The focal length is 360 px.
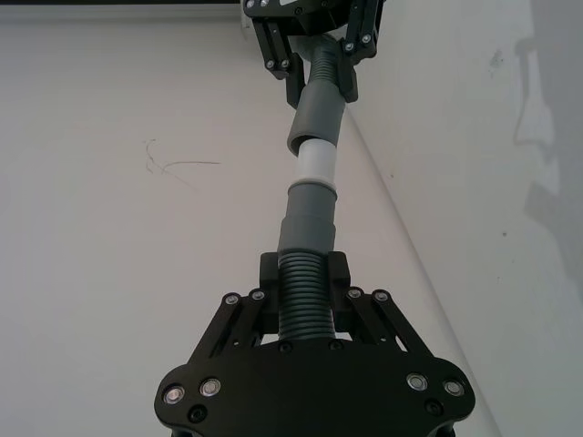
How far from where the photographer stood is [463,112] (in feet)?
1.374

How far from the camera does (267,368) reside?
117mm

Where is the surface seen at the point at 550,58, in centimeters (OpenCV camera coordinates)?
(22.5, -14.0, 30.7)

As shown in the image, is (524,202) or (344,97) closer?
(344,97)

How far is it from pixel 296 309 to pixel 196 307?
37.3 centimetres

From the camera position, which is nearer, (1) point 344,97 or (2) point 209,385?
(2) point 209,385

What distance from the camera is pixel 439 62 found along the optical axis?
470mm

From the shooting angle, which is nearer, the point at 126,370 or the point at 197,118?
the point at 126,370

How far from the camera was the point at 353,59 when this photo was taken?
8.33 inches

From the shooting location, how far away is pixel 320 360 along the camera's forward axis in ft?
0.391

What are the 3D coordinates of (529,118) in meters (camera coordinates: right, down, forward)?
(0.219, -0.093, 0.325)

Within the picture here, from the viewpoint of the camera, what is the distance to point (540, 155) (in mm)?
312

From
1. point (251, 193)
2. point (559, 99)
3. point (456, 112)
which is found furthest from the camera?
point (251, 193)

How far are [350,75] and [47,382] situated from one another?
484 millimetres

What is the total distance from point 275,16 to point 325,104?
62mm

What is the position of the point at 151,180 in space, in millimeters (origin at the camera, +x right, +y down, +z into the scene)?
(-235, -67, 604)

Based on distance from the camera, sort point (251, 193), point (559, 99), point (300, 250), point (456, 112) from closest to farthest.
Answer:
point (300, 250)
point (559, 99)
point (456, 112)
point (251, 193)

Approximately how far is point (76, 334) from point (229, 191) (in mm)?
301

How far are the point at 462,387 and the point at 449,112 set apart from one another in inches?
16.16

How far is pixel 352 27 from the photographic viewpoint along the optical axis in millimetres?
201

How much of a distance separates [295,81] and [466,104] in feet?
0.927

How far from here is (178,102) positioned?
72.0 cm

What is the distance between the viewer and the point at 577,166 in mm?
279
